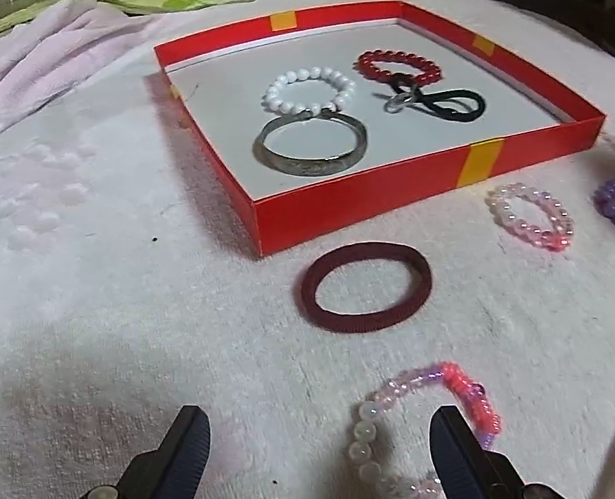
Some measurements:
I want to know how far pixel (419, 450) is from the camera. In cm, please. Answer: 13.1 cm
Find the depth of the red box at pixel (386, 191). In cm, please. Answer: 19.6 cm
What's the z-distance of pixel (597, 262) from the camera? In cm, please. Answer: 18.4 cm
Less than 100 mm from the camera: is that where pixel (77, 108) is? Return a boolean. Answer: false
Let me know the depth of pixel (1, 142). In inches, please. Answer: 12.8 in
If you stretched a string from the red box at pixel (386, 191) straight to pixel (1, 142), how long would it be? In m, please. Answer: 0.369 m
